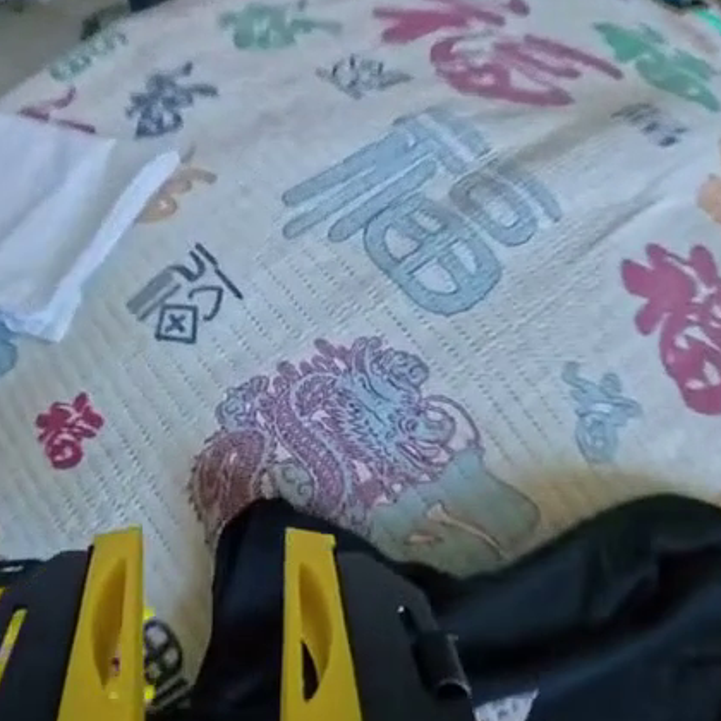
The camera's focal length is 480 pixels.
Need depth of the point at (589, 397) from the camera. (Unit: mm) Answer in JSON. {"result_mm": 229}
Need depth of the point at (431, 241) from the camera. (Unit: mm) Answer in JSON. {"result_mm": 259}
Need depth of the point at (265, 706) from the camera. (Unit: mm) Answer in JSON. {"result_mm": 157}
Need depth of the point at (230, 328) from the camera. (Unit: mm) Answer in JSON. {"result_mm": 232}
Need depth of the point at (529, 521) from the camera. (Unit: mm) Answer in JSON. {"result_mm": 203}
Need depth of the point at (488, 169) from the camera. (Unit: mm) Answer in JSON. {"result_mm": 285}
